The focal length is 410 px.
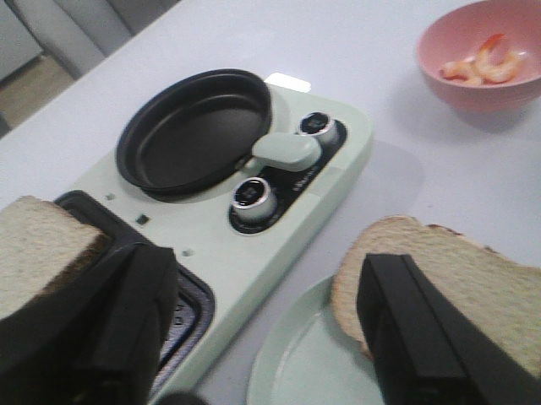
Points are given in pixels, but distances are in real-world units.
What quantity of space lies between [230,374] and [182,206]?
144 millimetres

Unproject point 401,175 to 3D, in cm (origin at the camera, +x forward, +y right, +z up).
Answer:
(39.2, 12.3, 0.7)

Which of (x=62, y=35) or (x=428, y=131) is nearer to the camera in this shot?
(x=428, y=131)

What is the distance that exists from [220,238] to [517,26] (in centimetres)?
35.6

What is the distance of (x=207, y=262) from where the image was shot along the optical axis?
32.2cm

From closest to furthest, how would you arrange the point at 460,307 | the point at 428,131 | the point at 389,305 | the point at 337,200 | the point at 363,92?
the point at 389,305 → the point at 460,307 → the point at 337,200 → the point at 428,131 → the point at 363,92

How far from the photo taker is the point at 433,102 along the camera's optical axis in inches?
17.29

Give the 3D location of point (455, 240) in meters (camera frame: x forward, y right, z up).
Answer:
(0.281, 0.124, -0.039)

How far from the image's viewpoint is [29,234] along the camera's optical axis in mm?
394

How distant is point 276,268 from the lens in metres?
0.32

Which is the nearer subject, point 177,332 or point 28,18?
point 177,332

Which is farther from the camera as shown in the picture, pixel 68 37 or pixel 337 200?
pixel 68 37

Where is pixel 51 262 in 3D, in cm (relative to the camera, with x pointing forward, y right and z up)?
(36.3, -19.0, -6.9)

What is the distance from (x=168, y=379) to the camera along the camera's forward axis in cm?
27.2

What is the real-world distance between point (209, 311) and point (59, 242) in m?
0.17

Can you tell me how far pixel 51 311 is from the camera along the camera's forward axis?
7.8 cm

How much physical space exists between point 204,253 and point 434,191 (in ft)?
0.68

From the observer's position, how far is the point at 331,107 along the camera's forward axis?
39.4 cm

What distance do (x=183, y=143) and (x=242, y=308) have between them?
200mm

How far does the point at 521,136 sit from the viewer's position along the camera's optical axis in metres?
0.38

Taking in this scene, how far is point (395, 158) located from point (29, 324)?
0.38 meters

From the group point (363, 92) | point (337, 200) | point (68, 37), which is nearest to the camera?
point (337, 200)

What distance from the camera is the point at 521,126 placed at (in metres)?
0.38
